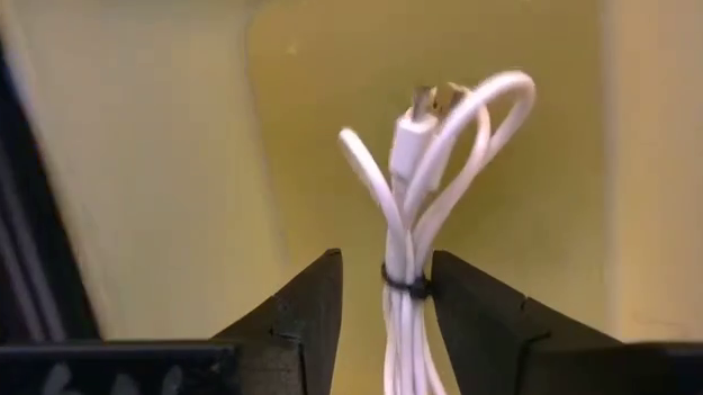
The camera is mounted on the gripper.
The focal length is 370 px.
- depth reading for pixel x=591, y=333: 5.9 centimetres.
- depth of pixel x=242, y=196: 14.4 centimetres.
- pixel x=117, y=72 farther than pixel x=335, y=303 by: 5.6 centimetres.
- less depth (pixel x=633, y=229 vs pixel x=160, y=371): Pixel x=160, y=371.
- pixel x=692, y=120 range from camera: 10.6 centimetres.
